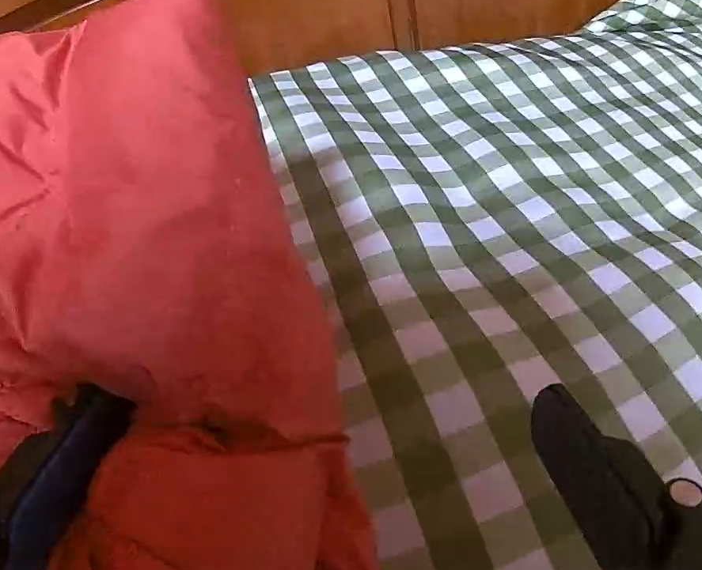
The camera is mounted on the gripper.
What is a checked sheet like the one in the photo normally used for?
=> Covering a bed
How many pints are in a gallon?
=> Eight
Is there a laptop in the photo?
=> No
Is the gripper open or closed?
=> Open
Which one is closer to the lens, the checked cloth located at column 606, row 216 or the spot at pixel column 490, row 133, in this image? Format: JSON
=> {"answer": "checked cloth located at column 606, row 216"}
